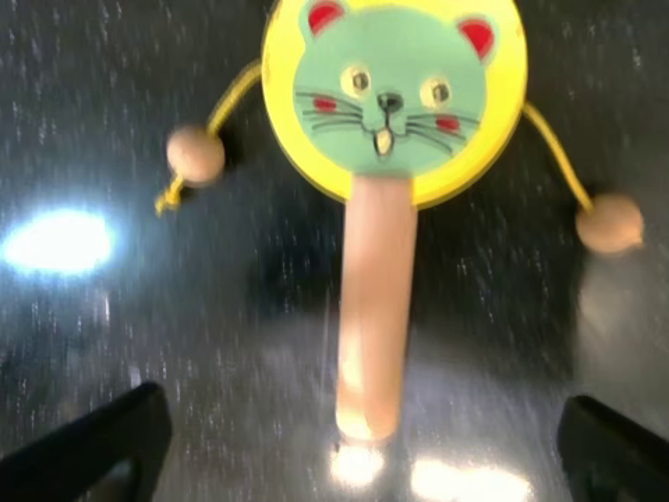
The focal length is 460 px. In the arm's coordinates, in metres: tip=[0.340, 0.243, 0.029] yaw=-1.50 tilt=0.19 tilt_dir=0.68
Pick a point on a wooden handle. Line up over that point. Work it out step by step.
Wooden handle: pixel (372, 307)
Where the gripper would land: (371, 395)
Error right in the picture ≈ -0.001 m
Error up in the picture ≈ 0.020 m
Picture right, in the arm's axes = (cos(yaw), sin(yaw)) = (cos(-1.50), sin(-1.50)) = (0.071, -0.997)
Picture up, in the arm's axes = (-sin(yaw), cos(yaw)) = (0.997, 0.071)
Move = error right · picture right + error up · picture up = -0.001 · (0.071, -0.997) + 0.020 · (0.997, 0.071) = (0.020, 0.002) m
Goal = tip + move = (0.340, 0.243) + (0.020, 0.002) = (0.360, 0.245) m
Distance to move = √(0.020² + 0.002²) = 0.02010 m
Lined up before the move (within 0.02 m)? 0.02010 ≥ 0.02, so no
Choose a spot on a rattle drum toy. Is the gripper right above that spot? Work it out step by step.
Rattle drum toy: pixel (393, 98)
Where the gripper would land: (371, 395)
Error right in the picture ≈ 0.002 m
Error up in the picture ≈ 0.061 m
Picture right, in the arm's axes = (cos(yaw), sin(yaw)) = (cos(-1.50), sin(-1.50)) = (0.071, -0.997)
Picture up, in the arm's axes = (-sin(yaw), cos(yaw)) = (0.997, 0.071)
Move = error right · picture right + error up · picture up = 0.002 · (0.071, -0.997) + 0.061 · (0.997, 0.071) = (0.061, 0.002) m
Goal = tip + move = (0.340, 0.243) + (0.061, 0.002) = (0.401, 0.245) m
Distance to move = √(0.061² + 0.002²) = 0.061 m
Lined up (within 0.02 m)? 0.061 ≥ 0.02, so no
